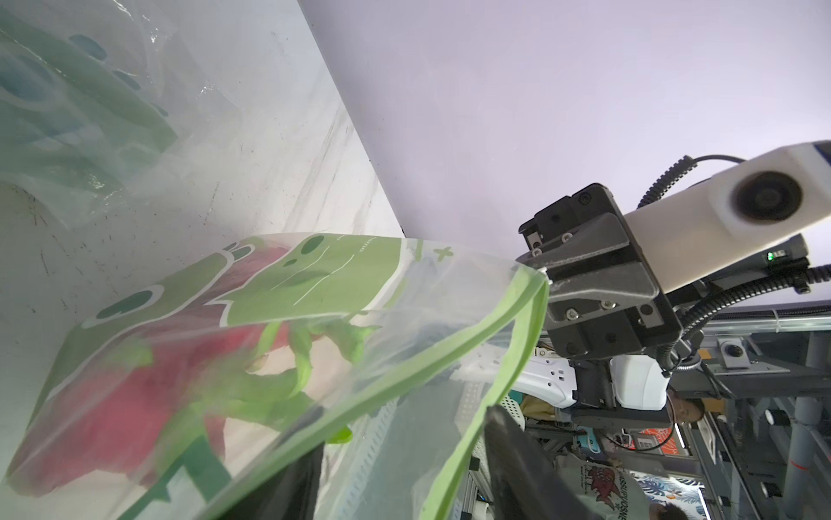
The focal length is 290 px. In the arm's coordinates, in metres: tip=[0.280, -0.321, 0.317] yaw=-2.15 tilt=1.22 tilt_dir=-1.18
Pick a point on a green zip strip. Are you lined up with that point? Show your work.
Green zip strip: at (526, 291)
Where the gripper would land, going straight down: (109, 405)
Offset right in the picture ~ 0.045 m
Offset up in the picture ~ 0.048 m
Picture right, in the arm's axes = (cos(yaw), sin(yaw)) = (cos(-2.15), sin(-2.15)) = (-0.547, -0.837)
Picture up, in the arm's axes = (-sin(yaw), cos(yaw)) = (0.837, -0.547)
Move = offset right * picture right + offset up * picture up = 0.045 * (-0.547, -0.837) + 0.048 * (0.837, -0.547) = (0.016, -0.064) m
Target = tip + move = (0.280, -0.321) + (0.016, -0.064) = (0.296, -0.385) m
Distance to move = sqrt(0.016**2 + (-0.064)**2) = 0.066 m
Lined up (within 0.02 m)? 0.066 >= 0.02, so no
